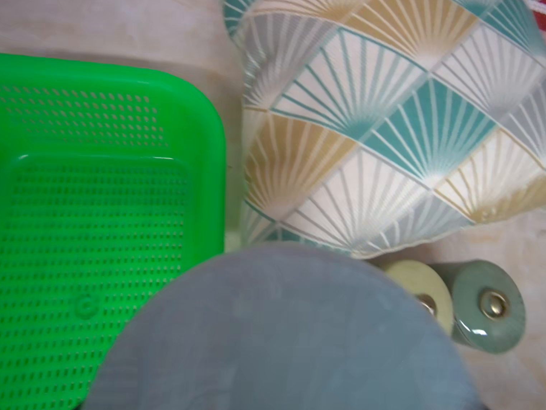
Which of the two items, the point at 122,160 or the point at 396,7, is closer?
the point at 396,7

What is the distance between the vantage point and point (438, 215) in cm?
20.0

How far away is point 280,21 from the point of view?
0.583 feet

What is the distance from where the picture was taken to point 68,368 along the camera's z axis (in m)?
0.229

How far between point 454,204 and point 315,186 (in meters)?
0.127

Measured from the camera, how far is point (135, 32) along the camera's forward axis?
32.9 cm

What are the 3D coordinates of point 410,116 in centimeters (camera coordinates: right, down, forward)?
(9.8, -5.9, 17.0)

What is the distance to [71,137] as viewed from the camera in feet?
0.838

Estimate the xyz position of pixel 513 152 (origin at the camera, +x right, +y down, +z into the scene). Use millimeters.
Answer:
(199, -41, 196)

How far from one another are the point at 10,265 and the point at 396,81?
374 millimetres

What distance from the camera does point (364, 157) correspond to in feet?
0.544

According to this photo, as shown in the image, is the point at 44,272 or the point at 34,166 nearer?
the point at 44,272

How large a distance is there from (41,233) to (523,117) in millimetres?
452

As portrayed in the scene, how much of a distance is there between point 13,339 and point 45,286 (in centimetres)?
4.6

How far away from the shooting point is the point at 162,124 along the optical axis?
0.248 meters

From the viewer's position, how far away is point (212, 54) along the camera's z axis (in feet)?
1.118

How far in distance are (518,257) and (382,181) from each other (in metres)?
0.343

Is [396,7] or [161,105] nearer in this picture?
[396,7]

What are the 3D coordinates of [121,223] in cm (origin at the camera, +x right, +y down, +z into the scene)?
(-16.4, 1.9, 26.6)

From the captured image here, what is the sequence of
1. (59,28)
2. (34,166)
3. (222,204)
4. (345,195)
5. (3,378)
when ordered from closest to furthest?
(345,195)
(222,204)
(3,378)
(34,166)
(59,28)

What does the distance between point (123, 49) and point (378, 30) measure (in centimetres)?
32.0

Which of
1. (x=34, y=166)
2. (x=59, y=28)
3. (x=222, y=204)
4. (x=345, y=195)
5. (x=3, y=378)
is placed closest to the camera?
(x=345, y=195)

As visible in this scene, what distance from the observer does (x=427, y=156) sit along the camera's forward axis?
0.176 meters
